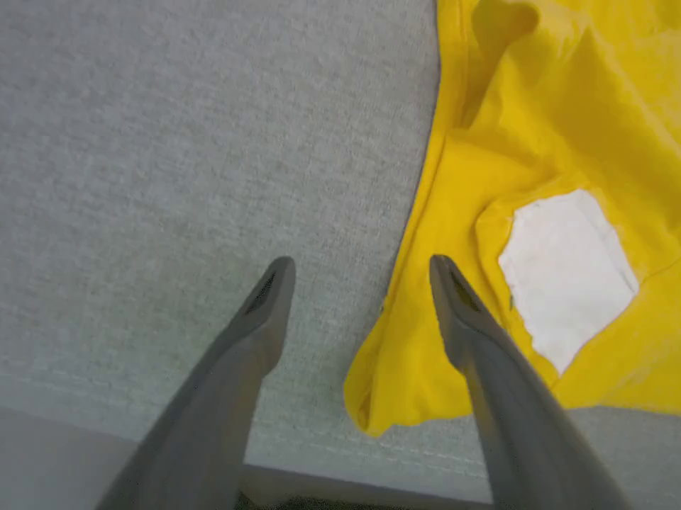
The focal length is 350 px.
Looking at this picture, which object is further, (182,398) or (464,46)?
(464,46)

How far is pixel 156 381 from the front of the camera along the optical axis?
12.2 centimetres

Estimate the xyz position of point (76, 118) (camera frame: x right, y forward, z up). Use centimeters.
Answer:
(-8.8, 11.3, 4.5)

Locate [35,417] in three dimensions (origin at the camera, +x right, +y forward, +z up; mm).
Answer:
(-102, 115, -55)

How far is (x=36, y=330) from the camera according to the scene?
4.47 inches

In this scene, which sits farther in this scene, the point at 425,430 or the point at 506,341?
the point at 425,430

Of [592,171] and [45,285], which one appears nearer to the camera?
[45,285]

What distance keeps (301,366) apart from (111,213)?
0.275ft

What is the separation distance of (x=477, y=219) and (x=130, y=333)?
13.0cm

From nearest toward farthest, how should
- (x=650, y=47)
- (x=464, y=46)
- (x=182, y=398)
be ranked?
(x=182, y=398)
(x=464, y=46)
(x=650, y=47)

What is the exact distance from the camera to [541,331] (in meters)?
0.128

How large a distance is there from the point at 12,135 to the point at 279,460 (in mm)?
145

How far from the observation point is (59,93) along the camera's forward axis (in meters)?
0.111

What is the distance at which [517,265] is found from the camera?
12.9 centimetres

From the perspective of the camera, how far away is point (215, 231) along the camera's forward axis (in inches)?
4.77

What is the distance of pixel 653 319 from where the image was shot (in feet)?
0.480

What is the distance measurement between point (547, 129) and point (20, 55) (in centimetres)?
19.0

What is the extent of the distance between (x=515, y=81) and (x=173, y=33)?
0.121 meters

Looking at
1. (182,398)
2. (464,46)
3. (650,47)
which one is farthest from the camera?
(650,47)

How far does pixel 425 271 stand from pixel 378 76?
7.9 cm

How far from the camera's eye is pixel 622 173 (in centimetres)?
13.9

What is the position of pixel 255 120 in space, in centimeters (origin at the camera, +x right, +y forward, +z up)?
(-3.1, 12.3, 4.9)

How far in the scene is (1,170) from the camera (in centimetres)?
10.8
